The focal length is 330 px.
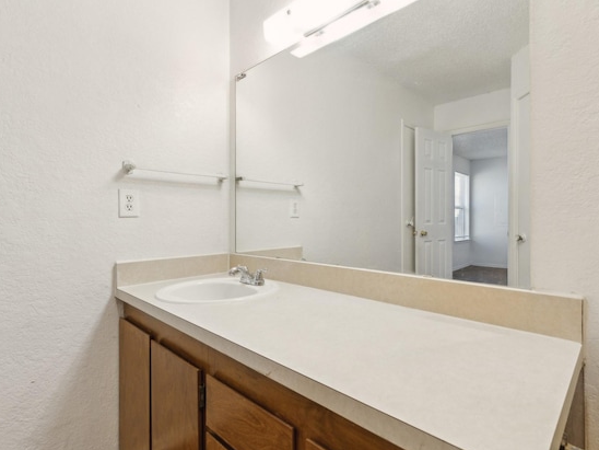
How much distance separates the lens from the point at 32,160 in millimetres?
1198

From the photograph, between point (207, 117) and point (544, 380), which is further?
point (207, 117)

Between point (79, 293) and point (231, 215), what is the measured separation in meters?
0.72

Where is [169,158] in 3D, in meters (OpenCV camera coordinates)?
(-0.58, -0.30, 1.53)

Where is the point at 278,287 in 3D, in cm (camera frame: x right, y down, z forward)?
(-8, 25, 131)

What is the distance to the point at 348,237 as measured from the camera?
128cm

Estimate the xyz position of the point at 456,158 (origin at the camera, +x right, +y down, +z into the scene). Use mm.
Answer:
(491, -208, 1000)

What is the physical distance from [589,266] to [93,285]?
5.22ft

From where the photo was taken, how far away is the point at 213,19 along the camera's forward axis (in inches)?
66.1

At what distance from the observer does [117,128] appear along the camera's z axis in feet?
4.52

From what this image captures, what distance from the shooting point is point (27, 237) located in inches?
46.9

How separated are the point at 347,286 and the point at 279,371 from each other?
1.99ft

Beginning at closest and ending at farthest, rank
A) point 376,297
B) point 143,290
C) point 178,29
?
point 376,297
point 143,290
point 178,29

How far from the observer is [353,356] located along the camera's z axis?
65cm

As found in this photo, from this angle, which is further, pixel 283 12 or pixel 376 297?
pixel 283 12

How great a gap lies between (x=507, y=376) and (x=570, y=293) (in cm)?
34

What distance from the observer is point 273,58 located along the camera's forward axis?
1.53 metres

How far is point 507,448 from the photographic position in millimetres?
378

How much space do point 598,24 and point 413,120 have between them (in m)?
0.50

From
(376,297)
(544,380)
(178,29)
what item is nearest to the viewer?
(544,380)

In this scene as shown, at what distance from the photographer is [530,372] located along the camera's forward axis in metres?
0.57

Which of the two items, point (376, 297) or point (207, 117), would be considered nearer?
point (376, 297)

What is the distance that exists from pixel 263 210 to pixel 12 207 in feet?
3.00
